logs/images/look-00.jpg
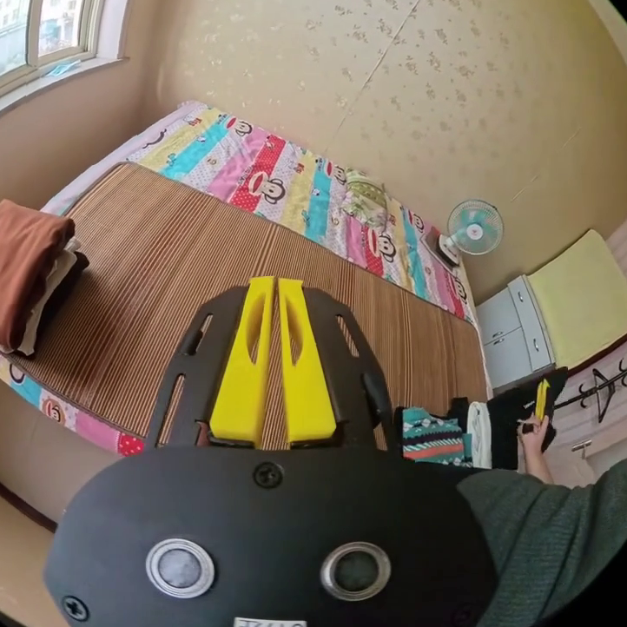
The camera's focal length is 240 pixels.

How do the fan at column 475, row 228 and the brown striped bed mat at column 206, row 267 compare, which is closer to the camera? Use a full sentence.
The nearer to the camera, of the fan at column 475, row 228 and the brown striped bed mat at column 206, row 267, is the brown striped bed mat.

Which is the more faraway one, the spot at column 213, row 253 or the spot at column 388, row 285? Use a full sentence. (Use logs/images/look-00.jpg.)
Seen from the camera, of the spot at column 213, row 253 and the spot at column 388, row 285 the further one is the spot at column 388, row 285.

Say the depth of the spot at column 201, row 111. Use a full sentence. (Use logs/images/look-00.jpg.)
The spot at column 201, row 111 appears at a camera distance of 1.37 metres.

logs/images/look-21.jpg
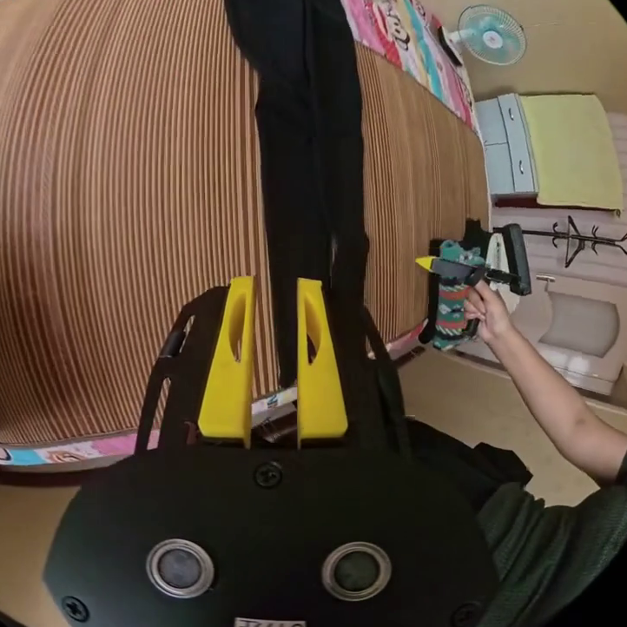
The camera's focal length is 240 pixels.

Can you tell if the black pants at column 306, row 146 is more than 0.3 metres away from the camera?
Yes

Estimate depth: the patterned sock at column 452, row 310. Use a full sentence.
The range from the camera to the patterned sock at column 452, row 310 is 0.90 metres.

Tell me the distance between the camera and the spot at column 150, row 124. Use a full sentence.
The spot at column 150, row 124 lies at roughly 0.27 metres from the camera.

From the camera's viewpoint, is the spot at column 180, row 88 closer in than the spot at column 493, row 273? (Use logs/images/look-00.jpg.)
Yes

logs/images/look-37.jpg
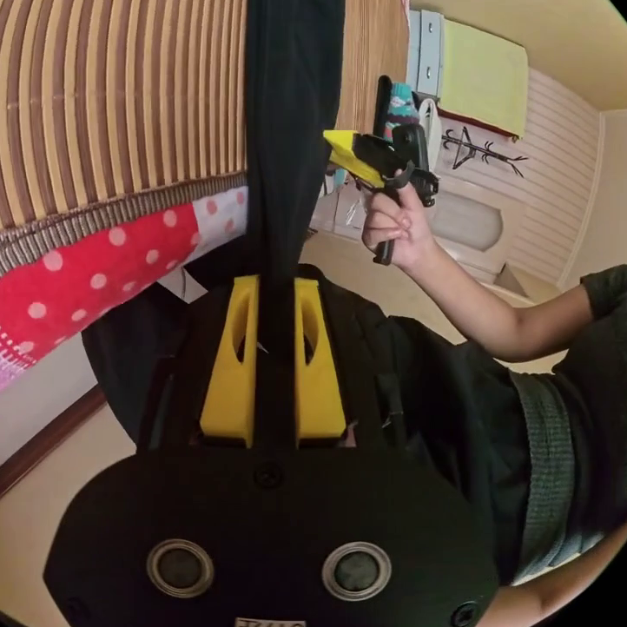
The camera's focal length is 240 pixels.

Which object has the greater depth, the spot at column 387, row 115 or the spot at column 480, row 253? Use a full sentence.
Checking the spot at column 387, row 115 against the spot at column 480, row 253, the farther from the camera turns out to be the spot at column 480, row 253.

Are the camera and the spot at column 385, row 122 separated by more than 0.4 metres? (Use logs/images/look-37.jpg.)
Yes

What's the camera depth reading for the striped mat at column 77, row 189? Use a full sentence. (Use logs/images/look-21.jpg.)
The depth at the striped mat at column 77, row 189 is 0.24 metres.

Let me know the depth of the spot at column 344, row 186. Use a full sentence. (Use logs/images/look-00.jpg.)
The distance between the lens and the spot at column 344, row 186 is 1.67 metres.

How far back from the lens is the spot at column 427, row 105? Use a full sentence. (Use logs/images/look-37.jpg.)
From the lens, the spot at column 427, row 105 is about 0.89 metres away.

